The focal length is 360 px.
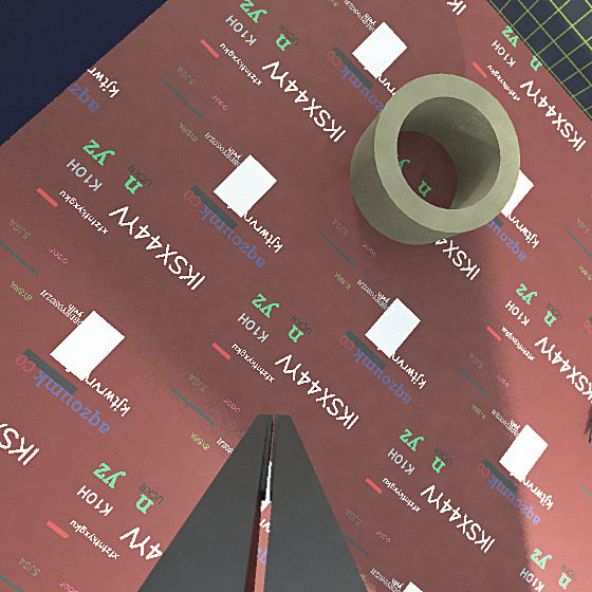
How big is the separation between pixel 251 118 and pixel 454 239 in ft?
0.605

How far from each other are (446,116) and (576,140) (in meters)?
0.145

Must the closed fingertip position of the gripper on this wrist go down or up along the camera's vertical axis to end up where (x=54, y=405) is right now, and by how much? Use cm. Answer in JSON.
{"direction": "down", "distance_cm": 2.1}

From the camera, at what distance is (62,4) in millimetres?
519

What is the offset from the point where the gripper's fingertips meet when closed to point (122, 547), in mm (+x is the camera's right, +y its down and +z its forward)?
(-108, 118, 92)

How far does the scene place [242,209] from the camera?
10.31 inches

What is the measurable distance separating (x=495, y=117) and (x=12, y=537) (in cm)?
42.4

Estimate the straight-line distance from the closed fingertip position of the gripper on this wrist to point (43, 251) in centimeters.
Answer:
19.9

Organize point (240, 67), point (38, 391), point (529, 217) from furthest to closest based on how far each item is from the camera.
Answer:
point (529, 217)
point (240, 67)
point (38, 391)

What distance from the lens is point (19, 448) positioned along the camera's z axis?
233 millimetres

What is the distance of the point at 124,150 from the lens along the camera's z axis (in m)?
0.249

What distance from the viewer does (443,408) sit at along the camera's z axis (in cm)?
28.6

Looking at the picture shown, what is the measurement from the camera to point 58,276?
240 mm

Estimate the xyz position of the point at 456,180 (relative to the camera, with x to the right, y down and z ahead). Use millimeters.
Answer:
(131, -94, 293)

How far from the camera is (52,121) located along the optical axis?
0.241 metres

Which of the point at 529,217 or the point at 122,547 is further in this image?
the point at 529,217

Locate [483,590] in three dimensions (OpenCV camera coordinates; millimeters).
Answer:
(151, 236, 288)

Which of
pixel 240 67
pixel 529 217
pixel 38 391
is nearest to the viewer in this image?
pixel 38 391

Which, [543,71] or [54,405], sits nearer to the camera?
[54,405]

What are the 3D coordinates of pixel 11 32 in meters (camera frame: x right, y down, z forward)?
(-0.390, -0.361, 0.490)

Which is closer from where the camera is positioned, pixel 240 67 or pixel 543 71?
pixel 240 67

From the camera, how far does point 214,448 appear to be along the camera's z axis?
0.834 feet

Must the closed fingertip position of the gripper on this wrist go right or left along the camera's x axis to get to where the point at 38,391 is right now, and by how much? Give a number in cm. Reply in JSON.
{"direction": "left", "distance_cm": 16.0}

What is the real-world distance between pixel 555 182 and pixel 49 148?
395 millimetres

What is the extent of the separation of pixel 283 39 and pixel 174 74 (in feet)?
0.283

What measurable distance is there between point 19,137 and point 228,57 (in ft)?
0.503

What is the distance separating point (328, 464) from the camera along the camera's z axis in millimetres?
268
